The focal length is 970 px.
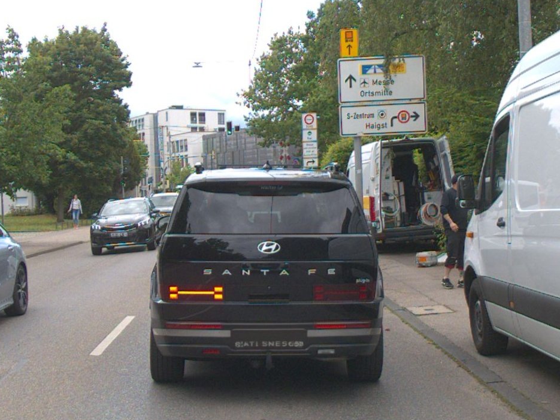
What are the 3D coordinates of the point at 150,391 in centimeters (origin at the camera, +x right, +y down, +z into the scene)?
(-98, 131, 737)

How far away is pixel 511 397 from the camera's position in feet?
24.3

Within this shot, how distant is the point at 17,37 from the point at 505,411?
1165 inches

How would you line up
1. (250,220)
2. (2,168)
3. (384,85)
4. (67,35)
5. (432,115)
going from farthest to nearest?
(67,35) → (2,168) → (432,115) → (384,85) → (250,220)

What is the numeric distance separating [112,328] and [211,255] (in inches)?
171

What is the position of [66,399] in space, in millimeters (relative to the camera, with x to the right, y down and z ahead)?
(-1623, 1374, 7365)

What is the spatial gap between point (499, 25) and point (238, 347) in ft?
44.8

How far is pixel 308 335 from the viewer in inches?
281

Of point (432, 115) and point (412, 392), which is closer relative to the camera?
point (412, 392)

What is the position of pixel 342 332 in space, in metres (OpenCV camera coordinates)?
(0.46, 0.85, 7.08)

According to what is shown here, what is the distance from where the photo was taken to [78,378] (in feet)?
26.6

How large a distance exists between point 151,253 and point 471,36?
442 inches

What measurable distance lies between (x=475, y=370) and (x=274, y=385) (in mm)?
1928

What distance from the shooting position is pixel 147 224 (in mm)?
27433

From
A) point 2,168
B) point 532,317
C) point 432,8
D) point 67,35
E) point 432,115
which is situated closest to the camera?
point 532,317

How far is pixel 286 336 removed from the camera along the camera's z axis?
7.07 metres

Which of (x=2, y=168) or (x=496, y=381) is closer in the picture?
(x=496, y=381)

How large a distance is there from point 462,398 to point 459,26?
1286cm

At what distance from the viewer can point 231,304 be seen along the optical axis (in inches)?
277

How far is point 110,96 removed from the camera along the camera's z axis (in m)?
59.5

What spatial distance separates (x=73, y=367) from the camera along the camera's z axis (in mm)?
8623

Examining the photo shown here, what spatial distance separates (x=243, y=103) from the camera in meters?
62.1
